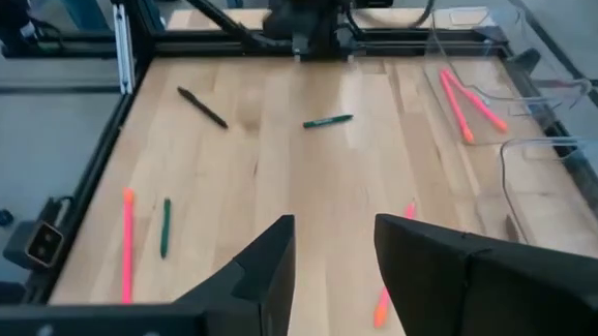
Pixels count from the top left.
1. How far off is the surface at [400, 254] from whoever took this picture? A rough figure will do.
3 inches
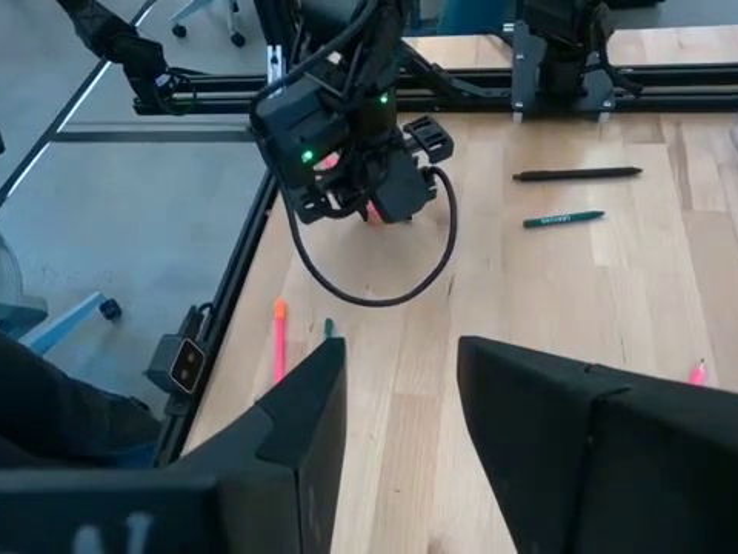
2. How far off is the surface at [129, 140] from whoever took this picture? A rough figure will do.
90 inches
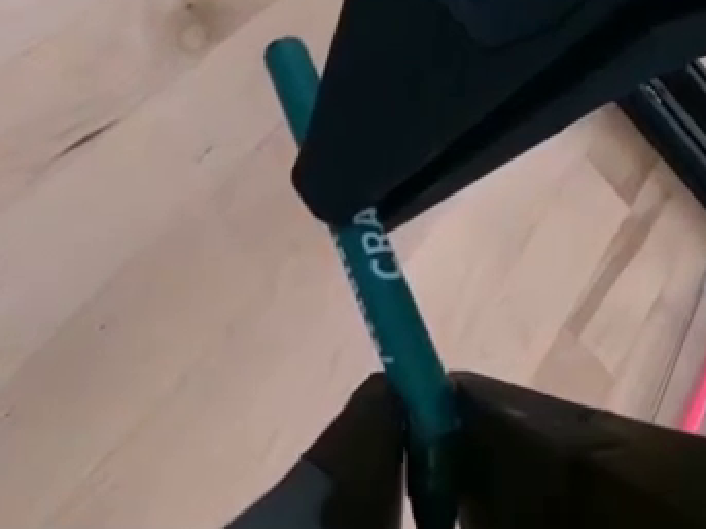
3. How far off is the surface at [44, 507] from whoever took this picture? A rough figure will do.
9 inches
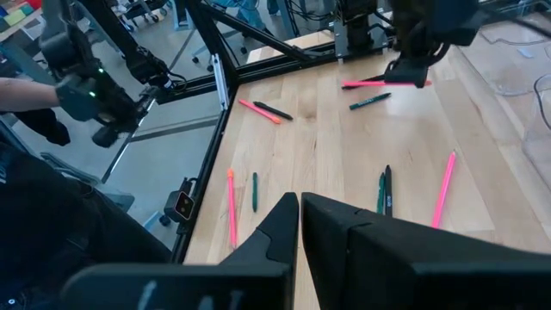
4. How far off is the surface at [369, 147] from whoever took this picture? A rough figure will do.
20 inches
